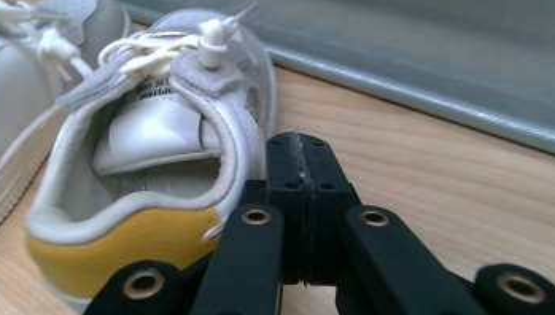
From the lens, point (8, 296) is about 0.125 metres away.
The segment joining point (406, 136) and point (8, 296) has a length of 0.176 metres.
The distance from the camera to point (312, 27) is 0.215 metres.
